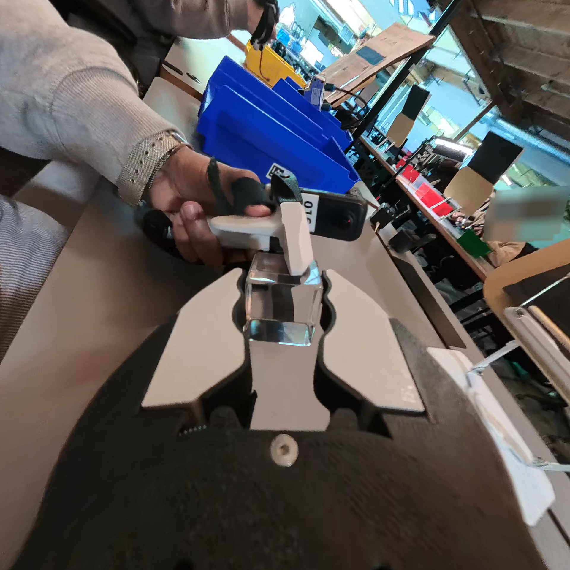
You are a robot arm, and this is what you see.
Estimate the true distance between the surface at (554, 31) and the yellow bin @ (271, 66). 555.9 centimeters
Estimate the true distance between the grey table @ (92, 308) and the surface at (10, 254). 15.9 centimeters
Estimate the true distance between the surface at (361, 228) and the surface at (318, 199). 5.3 centimeters
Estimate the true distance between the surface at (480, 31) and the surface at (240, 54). 660.3 centimeters
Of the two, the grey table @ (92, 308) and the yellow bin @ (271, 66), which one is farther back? the yellow bin
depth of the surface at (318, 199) 24.0 centimeters
